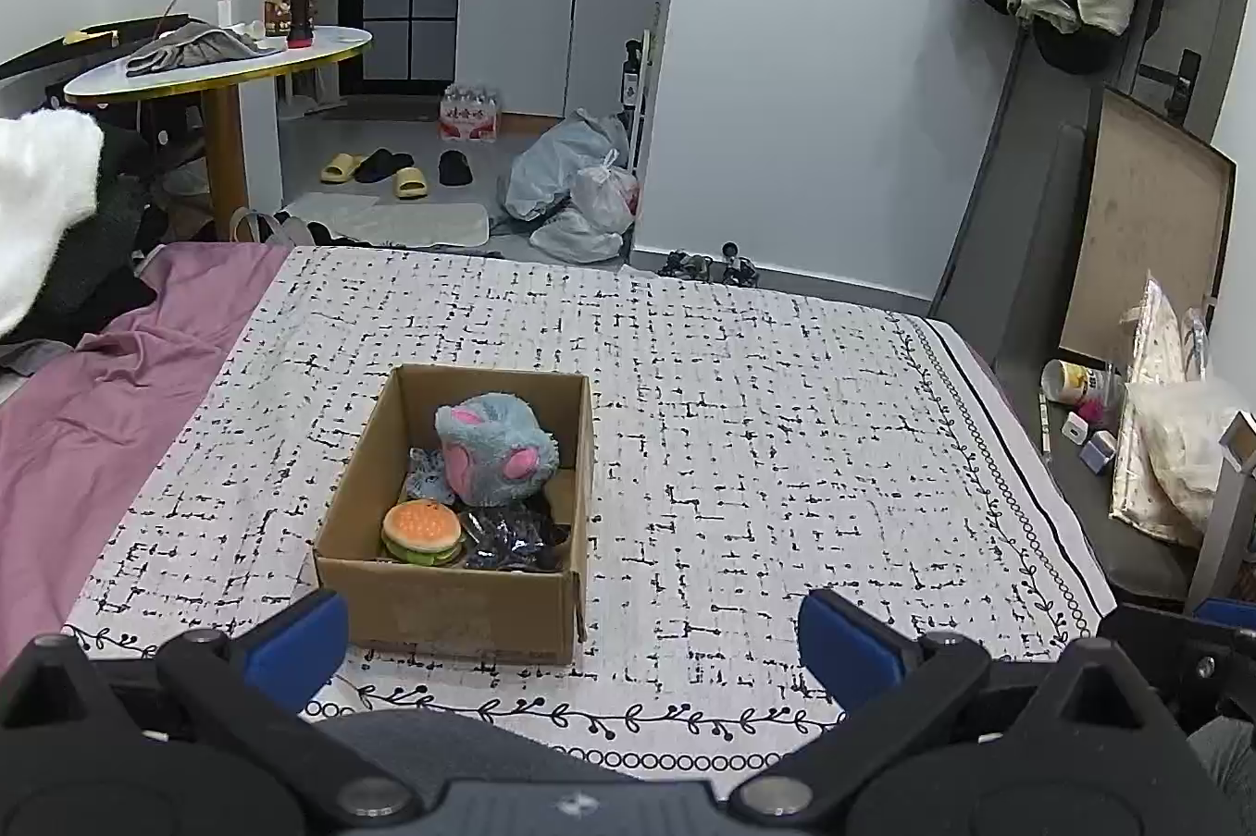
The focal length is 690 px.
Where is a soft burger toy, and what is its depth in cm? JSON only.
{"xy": [422, 530], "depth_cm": 47.0}
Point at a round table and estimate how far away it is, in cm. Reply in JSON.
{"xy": [180, 77], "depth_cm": 78.0}
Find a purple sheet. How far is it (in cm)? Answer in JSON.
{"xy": [31, 461], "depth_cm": 51.4}
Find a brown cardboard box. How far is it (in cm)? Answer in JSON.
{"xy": [447, 608], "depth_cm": 38.2}
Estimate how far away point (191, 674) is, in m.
0.078
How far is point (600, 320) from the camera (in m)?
0.781
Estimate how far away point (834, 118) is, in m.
1.519
